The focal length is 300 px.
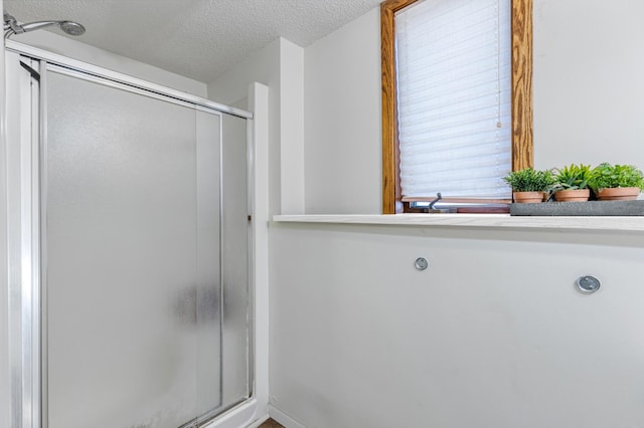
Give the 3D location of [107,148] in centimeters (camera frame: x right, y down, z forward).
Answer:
(-81, -25, 114)

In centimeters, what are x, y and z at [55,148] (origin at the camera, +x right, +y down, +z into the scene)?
(-91, -22, 103)

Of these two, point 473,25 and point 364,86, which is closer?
point 473,25

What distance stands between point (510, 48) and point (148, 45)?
1.90m

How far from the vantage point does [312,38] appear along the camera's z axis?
172cm

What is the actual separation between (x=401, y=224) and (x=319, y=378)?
34.2 inches

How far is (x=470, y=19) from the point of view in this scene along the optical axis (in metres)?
1.27

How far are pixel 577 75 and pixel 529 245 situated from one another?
62 cm

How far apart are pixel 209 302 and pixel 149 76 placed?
1.61 meters

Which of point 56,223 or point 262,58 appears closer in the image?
point 56,223

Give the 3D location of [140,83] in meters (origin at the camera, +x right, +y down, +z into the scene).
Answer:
(-0.73, -0.52, 1.21)

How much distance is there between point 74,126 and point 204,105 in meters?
0.53

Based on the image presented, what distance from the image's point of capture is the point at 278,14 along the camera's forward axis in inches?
59.5

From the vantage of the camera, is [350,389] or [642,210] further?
[350,389]

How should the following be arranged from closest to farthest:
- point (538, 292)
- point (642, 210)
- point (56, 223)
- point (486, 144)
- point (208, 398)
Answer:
point (642, 210) → point (538, 292) → point (56, 223) → point (486, 144) → point (208, 398)

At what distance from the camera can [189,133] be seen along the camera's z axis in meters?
1.40

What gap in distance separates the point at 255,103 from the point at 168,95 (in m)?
0.47

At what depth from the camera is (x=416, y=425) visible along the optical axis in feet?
3.66

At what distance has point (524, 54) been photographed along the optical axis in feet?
3.63

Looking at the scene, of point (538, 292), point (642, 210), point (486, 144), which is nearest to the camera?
point (642, 210)

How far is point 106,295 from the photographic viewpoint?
1144mm

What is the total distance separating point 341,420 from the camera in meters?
1.35

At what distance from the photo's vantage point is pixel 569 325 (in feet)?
2.71
